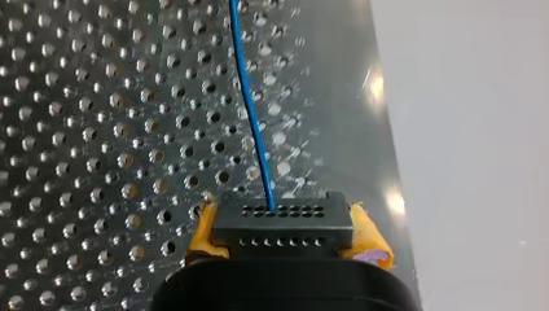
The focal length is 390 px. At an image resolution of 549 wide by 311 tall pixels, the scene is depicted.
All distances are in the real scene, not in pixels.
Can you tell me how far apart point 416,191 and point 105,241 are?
7.96 inches

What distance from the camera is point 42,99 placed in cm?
25.6

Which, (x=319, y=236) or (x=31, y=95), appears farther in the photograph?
(x=31, y=95)

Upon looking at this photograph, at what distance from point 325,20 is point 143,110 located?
0.13 m

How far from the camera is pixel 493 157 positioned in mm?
255

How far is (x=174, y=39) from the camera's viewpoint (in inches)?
10.12

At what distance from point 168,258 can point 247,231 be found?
0.15 meters

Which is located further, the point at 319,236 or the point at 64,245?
the point at 64,245

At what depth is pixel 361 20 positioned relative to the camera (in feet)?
0.84

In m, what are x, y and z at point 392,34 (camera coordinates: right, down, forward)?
(0.078, -0.088, 0.260)

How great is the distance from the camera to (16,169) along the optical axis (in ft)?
0.83

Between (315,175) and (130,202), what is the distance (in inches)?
4.74

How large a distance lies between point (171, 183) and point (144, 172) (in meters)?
0.02

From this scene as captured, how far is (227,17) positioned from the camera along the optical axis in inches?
10.14

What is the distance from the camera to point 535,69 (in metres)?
0.26

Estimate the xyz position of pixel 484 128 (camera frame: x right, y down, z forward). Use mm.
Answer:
(136, -25, 256)

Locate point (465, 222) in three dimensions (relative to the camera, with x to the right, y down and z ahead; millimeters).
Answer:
(122, 36, 252)

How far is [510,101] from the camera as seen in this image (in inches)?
10.11

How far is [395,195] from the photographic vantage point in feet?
0.82

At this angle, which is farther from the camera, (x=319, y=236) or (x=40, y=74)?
(x=40, y=74)

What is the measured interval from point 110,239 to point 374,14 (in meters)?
0.23
